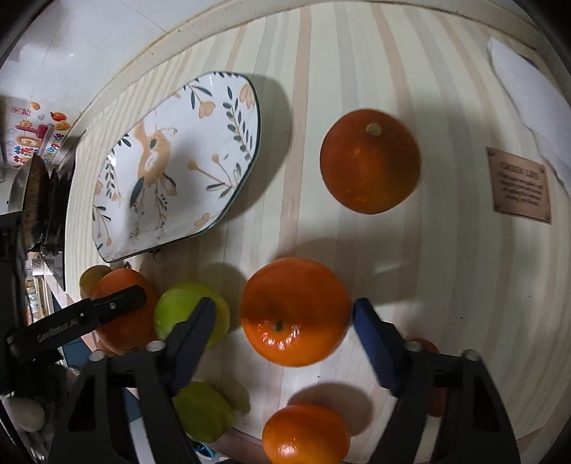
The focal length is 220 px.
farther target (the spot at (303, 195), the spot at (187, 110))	The spot at (187, 110)
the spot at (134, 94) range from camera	27 cm
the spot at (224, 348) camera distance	16 cm
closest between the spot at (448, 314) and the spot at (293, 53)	The spot at (448, 314)
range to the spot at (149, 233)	19 cm
